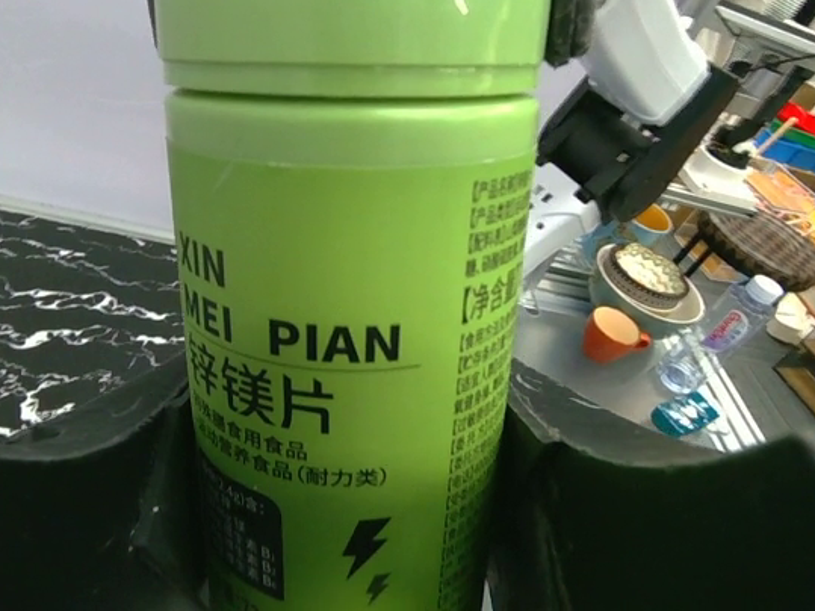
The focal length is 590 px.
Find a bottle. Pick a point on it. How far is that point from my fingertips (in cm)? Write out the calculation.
Where the fingertips would meet: at (348, 330), depth ≈ 14.9 cm
Bottle: at (354, 263), depth ≈ 6.6 cm
Ahead = object depth - fingertip depth = 6.6 - 14.9 = -8.3 cm
Right of the fingertips ≈ 0.2 cm
Down from the fingertips ≈ -1.8 cm
Straight-line distance = √(ahead² + right² + down²) = √((-8.3)² + 0.2² + (-1.8)²) = 8.5 cm
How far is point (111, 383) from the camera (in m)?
0.558
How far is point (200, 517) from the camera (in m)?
0.099
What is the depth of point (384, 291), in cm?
6.8
